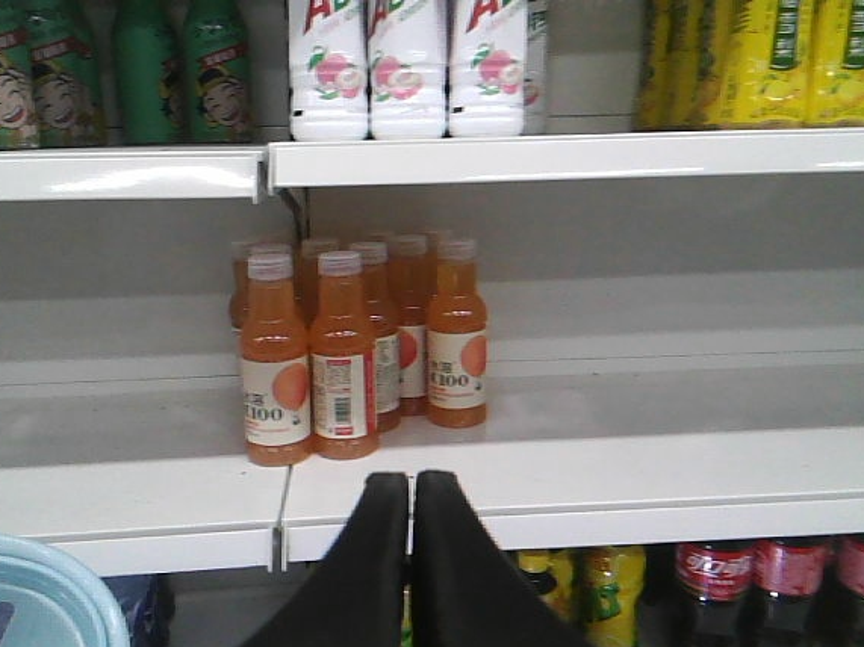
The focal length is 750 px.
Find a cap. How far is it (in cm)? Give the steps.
Position in the image: (333, 263)
Endpoints: (320, 263), (360, 263)
Size in pixels = 360 - 320 = 40 px
Actual size: about 3.7 cm
Depth = focal length * actual size / size in pixels = 750 * 3.7 / 40 = 69.4 cm
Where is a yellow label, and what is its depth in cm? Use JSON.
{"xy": [848, 34], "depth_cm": 60.7}
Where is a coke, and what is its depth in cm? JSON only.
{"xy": [713, 570], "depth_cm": 80.4}
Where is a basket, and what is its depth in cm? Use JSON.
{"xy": [27, 631], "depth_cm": 29.6}
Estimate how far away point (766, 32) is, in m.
0.607
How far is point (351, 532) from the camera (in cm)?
9.5
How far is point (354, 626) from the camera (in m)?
0.074
